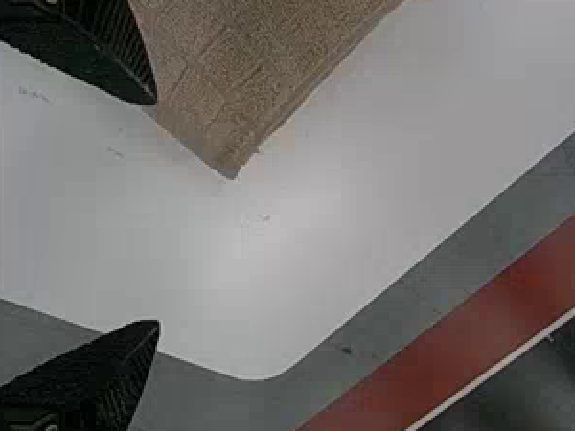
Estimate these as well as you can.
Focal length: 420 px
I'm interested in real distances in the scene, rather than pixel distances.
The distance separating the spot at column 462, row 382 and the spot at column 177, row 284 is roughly 2.65 meters.
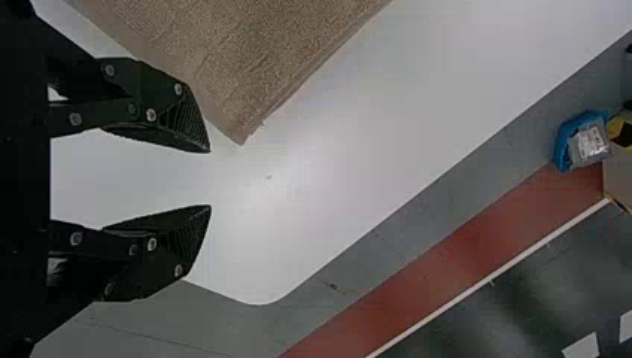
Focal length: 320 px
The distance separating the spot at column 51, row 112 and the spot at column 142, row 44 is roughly 0.13 meters.
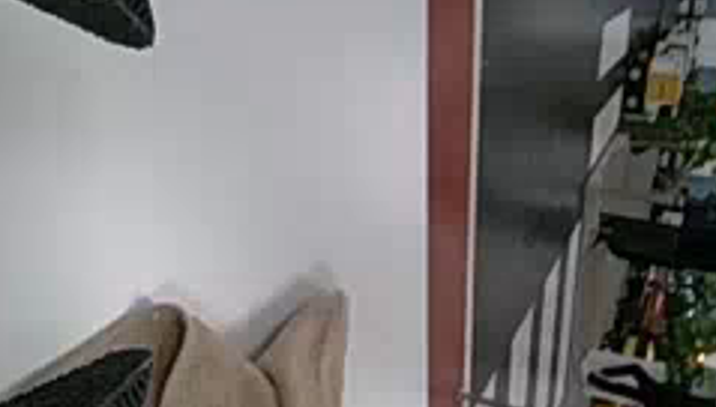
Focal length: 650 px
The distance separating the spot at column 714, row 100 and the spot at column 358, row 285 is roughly 9.42 meters.
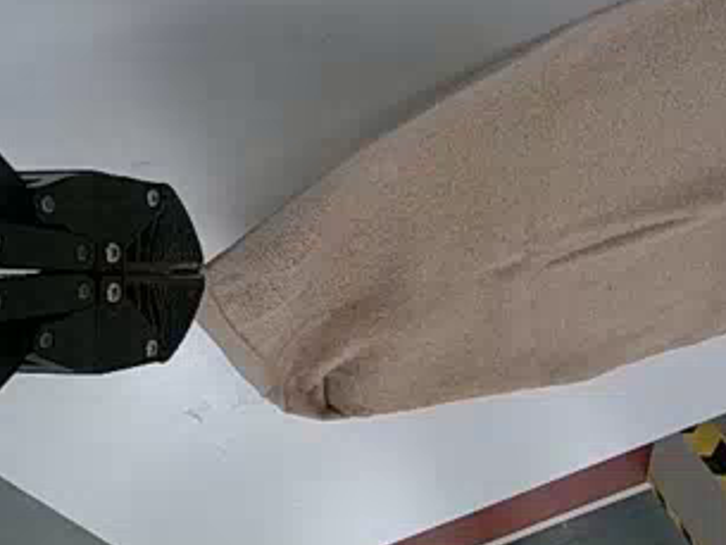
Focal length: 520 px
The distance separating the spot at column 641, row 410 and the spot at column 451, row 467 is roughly 0.21 meters.
